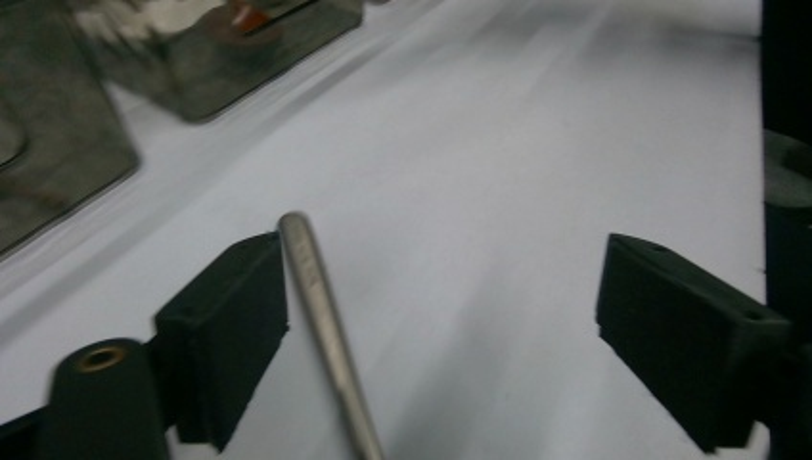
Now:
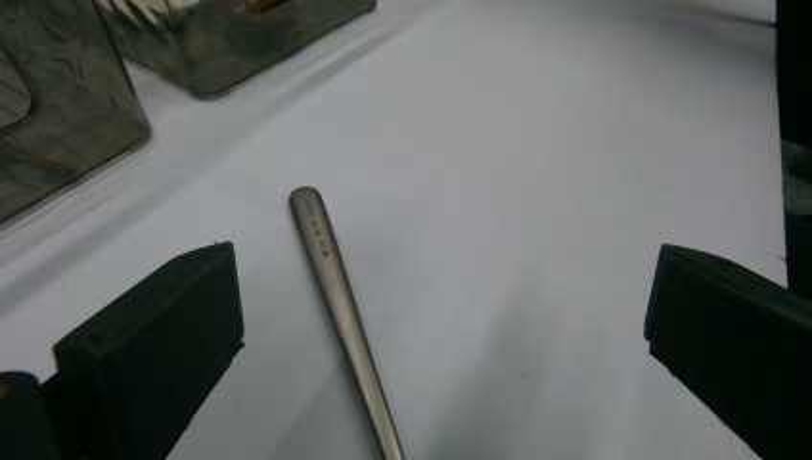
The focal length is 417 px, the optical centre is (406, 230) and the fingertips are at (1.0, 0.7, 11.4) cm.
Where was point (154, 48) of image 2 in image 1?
[141, 74]
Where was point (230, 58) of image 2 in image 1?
[217, 81]
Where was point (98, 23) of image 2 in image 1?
[79, 55]
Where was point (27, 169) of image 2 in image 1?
[19, 203]
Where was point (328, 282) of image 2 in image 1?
[316, 310]
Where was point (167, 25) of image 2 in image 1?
[153, 52]
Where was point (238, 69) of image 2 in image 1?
[226, 93]
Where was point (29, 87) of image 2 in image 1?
[22, 124]
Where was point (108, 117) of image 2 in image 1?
[98, 148]
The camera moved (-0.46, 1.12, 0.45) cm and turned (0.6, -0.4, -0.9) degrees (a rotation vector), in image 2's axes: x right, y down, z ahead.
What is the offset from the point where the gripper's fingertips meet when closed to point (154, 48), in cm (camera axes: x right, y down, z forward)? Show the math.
In image 1: (141, 74)
Lens distortion: small
With the camera's turn undone = (141, 74) rotated by (-0.6, 0.4, 0.9) degrees = (149, 76)
Disparity in y = 76 - 48 = 28 px
Pixels from centre = 76 - 230 = -154 px
Depth = (focal length * move down - pixels from centre * move ahead) / disparity = (417 * 1.12 - (-154) * 0.45) / 28 = (467.04 - (-69.3)) / 28 = 536.34 / 28 = 19.2 cm
Right of the camera: about -11.8 cm
Down from the camera: about -8.4 cm
From the fingertips = (right, down, depth) - fingertips = (-11.8, -8.4, 19.2) - (1.0, 0.7, 11.4) = (-12.8, -9.1, 7.8) cm
Between the fingers? no
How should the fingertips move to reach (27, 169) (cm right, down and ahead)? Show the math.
In image 1: (19, 203)
Lens distortion: small
With the camera's turn undone = (19, 203) rotated by (-0.6, 0.4, 0.9) degrees = (25, 202)
Disparity in y = 202 - 169 = 33 px
Pixels from centre = 202 - 230 = -28 px
Depth = (focal length * move down - pixels from centre * move ahead) / disparity = (417 * 1.12 - (-28) * 0.45) / 33 = (467.04 - (-12.6)) / 33 = 479.64 / 33 = 14.5 cm
Right of the camera = (x - centre x) * depth / focal length = (27 - 406) * 14.5 / 417 = -13.2 cm
Down from the camera = (y - centre y) * depth / focal length = (169 - 230) * 14.5 / 417 = -2.1 cm
From the fingertips = (right, down, depth) - fingertips = (-13.2, -2.1, 14.5) - (1.0, 0.7, 11.4) = (-14.2, -2.8, 3.1) cm
Between the fingers? no
